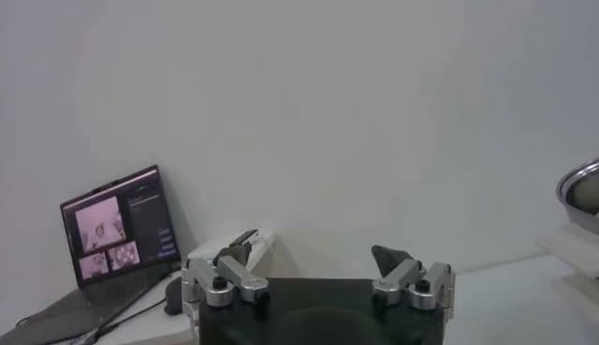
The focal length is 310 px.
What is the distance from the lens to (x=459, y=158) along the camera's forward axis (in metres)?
0.618

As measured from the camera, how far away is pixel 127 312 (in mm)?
551

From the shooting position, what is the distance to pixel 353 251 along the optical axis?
70.1cm

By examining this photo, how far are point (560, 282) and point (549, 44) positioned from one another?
43.4 cm

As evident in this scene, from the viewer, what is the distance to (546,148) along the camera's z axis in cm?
58.0

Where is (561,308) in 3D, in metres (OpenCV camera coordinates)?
(0.404, 0.209, 0.474)

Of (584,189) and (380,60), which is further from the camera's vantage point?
(380,60)

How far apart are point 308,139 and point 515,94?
0.410 m

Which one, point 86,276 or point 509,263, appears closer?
point 509,263

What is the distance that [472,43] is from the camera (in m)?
0.578

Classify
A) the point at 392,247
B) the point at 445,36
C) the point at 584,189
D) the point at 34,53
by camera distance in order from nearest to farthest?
the point at 584,189, the point at 445,36, the point at 392,247, the point at 34,53

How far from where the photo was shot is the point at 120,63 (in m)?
0.764

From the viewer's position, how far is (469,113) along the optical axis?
23.60 inches

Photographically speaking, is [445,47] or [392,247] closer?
[445,47]

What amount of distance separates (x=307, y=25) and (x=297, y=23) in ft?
0.075

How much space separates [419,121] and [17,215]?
1174mm

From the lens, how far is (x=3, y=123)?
886mm

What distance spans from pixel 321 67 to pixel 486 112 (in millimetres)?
337

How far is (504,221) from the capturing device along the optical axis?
61.8 cm

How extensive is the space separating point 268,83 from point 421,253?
0.501 m

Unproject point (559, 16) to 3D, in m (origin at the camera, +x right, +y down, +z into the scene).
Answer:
(0.455, -0.277, 0.538)

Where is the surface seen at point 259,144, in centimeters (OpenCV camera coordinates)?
(-9.5, -6.7, 71.2)

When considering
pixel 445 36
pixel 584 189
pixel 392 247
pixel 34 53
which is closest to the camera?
pixel 584 189
